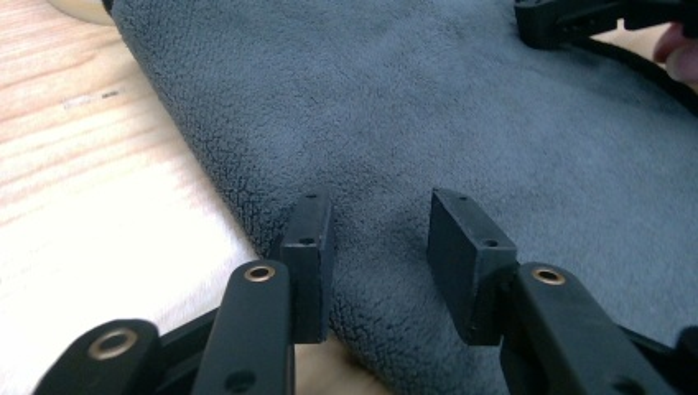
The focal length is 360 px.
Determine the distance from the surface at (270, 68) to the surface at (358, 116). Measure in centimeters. 3.5 cm.
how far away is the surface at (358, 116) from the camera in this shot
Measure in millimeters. 123 mm.
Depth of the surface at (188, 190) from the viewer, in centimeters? 11.7 cm.
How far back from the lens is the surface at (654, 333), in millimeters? 97 mm.
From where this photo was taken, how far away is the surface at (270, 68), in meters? 0.125 m.
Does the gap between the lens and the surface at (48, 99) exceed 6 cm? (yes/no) Yes.
